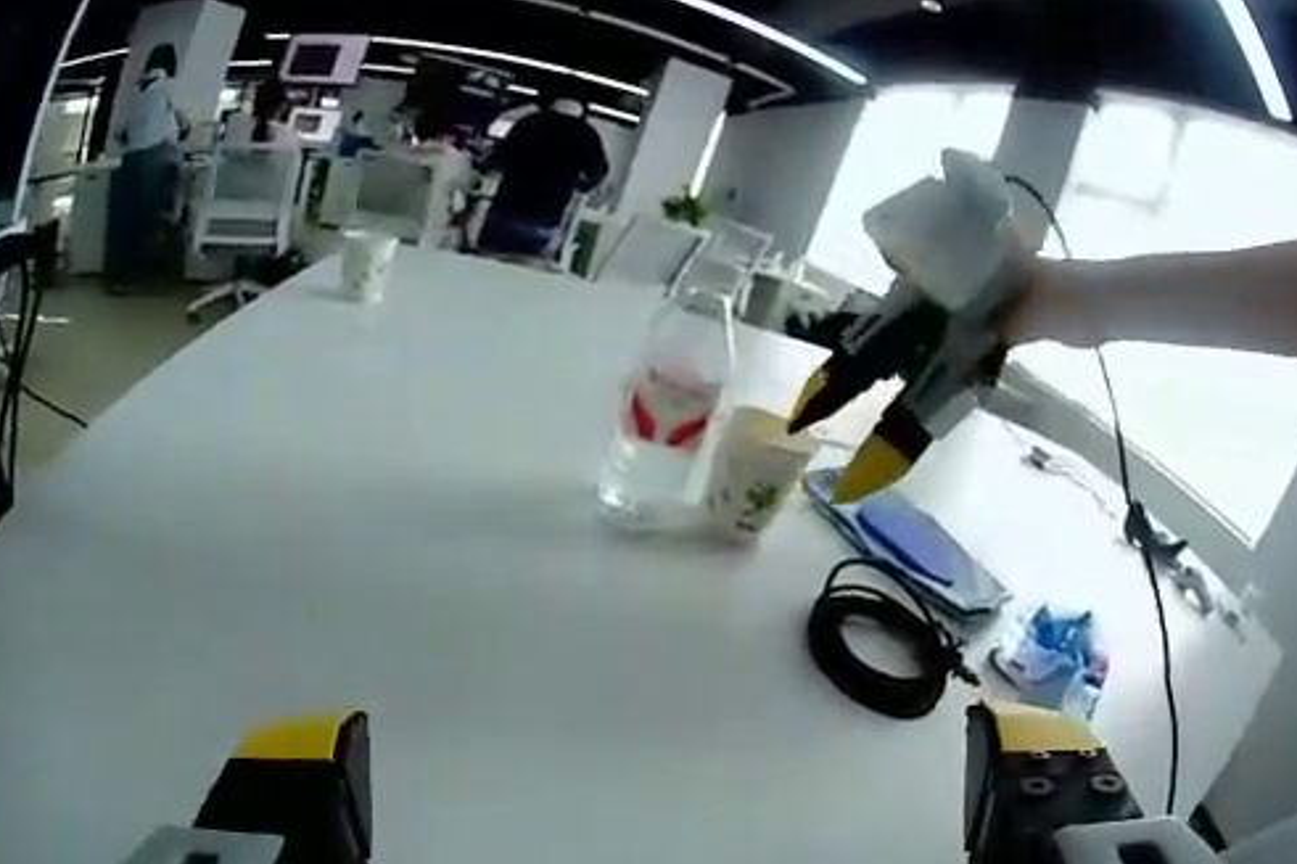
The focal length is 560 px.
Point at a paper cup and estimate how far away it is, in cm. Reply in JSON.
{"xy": [759, 463], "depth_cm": 35.3}
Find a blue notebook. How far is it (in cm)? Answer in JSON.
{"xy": [880, 527], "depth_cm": 45.9}
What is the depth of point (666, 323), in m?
0.316
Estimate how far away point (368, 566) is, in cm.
25.6
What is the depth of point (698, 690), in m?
0.259
